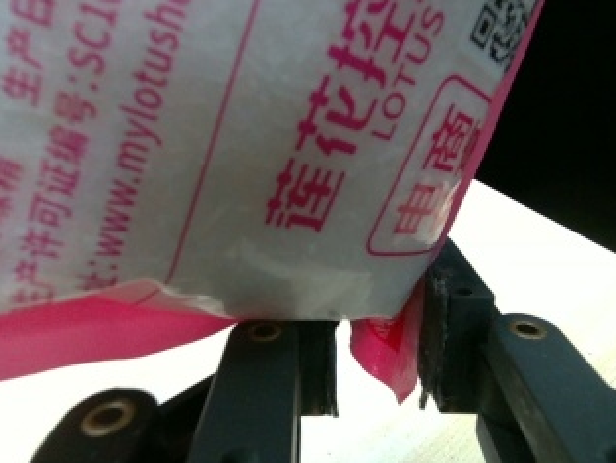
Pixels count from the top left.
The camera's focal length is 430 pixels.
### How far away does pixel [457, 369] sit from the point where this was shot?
Roughly 7.5 cm.

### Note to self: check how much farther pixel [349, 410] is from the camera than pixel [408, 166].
Roughly 9.0 cm.

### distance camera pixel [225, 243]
Roughly 6.3 cm.

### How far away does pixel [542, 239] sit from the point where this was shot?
Roughly 25.5 cm.

